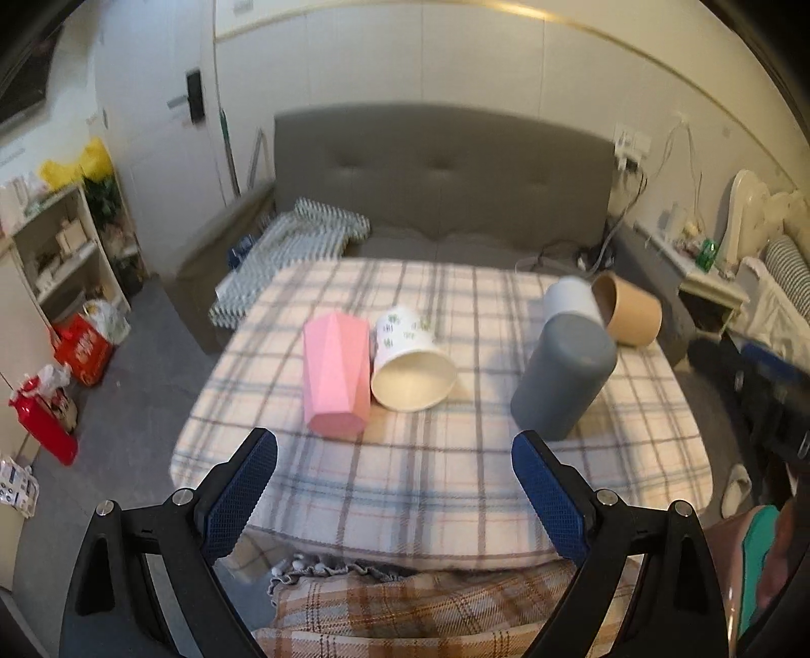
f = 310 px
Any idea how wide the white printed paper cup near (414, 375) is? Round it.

Approximately 7 cm

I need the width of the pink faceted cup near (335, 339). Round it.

Approximately 5 cm

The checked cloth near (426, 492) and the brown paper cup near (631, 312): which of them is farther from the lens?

The brown paper cup

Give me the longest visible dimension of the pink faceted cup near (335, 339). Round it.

Approximately 11 cm

